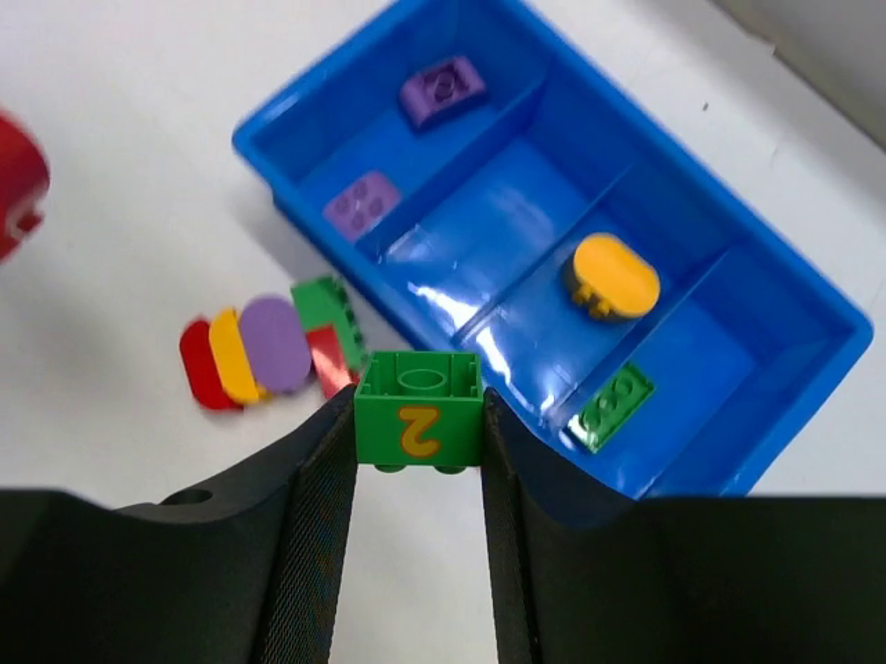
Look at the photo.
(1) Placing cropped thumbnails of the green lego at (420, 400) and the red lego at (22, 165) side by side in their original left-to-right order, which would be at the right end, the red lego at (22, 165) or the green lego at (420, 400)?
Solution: The green lego
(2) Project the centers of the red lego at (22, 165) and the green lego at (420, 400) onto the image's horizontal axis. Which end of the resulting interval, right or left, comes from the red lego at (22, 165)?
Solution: Left
